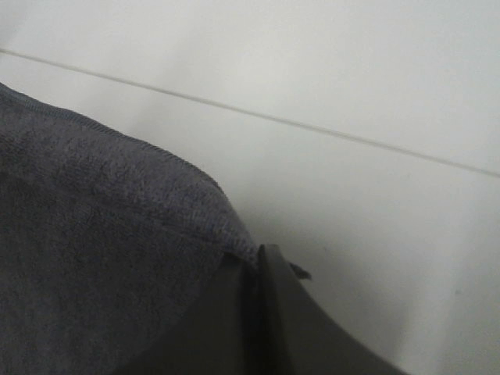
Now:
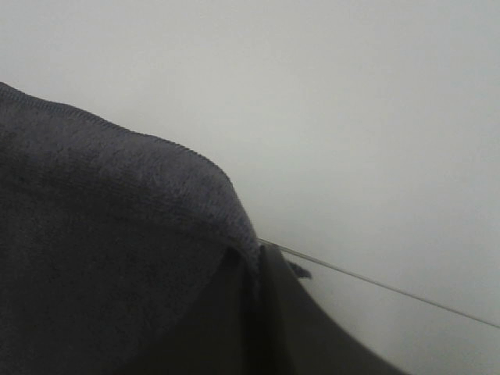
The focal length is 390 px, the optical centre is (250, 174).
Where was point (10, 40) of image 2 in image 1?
out of view
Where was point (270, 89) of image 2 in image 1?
out of view
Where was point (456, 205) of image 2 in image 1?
out of view
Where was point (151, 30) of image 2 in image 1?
out of view
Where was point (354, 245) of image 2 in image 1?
[433, 131]
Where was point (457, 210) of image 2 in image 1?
out of view
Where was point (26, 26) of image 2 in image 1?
out of view
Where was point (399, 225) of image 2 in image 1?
[485, 106]
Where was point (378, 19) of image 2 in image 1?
out of view
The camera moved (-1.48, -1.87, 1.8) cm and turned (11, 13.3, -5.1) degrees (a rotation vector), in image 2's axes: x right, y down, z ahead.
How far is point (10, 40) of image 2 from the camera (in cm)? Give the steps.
Match in image 1: out of view, so can't triangulate
Depth: about 44.5 cm
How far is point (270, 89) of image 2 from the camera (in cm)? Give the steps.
Match in image 1: out of view, so can't triangulate
Depth: about 40.4 cm
